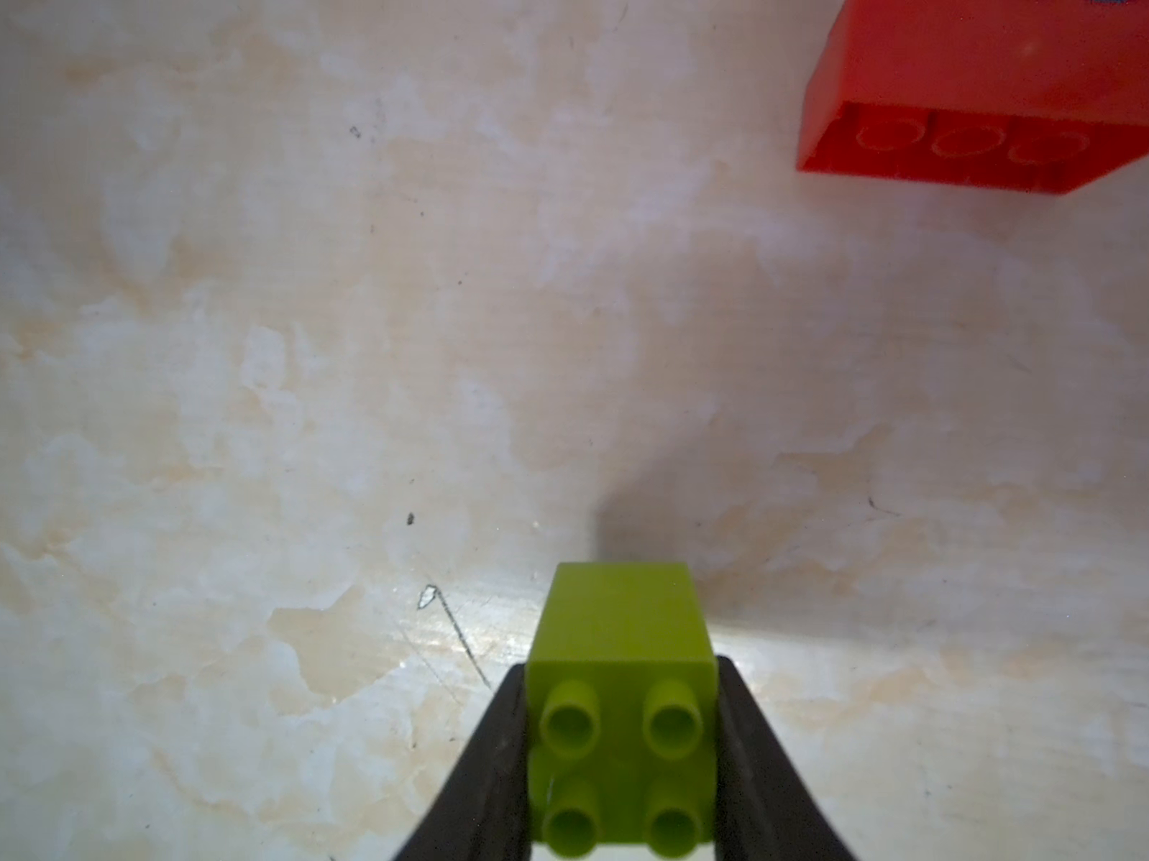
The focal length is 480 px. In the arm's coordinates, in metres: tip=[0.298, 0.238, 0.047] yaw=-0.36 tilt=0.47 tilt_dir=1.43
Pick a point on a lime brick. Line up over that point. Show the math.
Lime brick: pixel (623, 634)
Where the gripper would land: (626, 690)
Offset right in the image ≈ 0.000 m
Offset up in the image ≈ 0.014 m
Image right, in the arm's axes = (cos(yaw), sin(yaw)) = (cos(-0.36), sin(-0.36)) = (0.936, -0.352)
Image up, in the arm's axes = (-sin(yaw), cos(yaw)) = (0.352, 0.936)
Move = offset right · image right + offset up · image up = 0.000 · (0.936, -0.352) + 0.014 · (0.352, 0.936) = (0.005, 0.013) m
Target = tip + move = (0.298, 0.238) + (0.005, 0.013) = (0.303, 0.251) m
Distance to move = √(0.005² + 0.013²) = 0.014 m
Lined up before moving (within 0.02 m)? 0.014 < 0.02, so yes
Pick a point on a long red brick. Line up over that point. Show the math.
Long red brick: pixel (1012, 83)
Where the gripper would land: (626, 690)
Offset right in the image ≈ 0.073 m
Offset up in the image ≈ 0.111 m
Image right, in the arm's axes = (cos(yaw), sin(yaw)) = (cos(-0.36), sin(-0.36)) = (0.936, -0.352)
Image up, in the arm's axes = (-sin(yaw), cos(yaw)) = (0.352, 0.936)
Move = offset right · image right + offset up · image up = 0.073 · (0.936, -0.352) + 0.111 · (0.352, 0.936) = (0.107, 0.078) m
Target = tip + move = (0.298, 0.238) + (0.107, 0.078) = (0.405, 0.316) m
Distance to move = √(0.107² + 0.078²) = 0.132 m
Lined up before moving (within 0.02 m)? 0.132 ≥ 0.02, so no
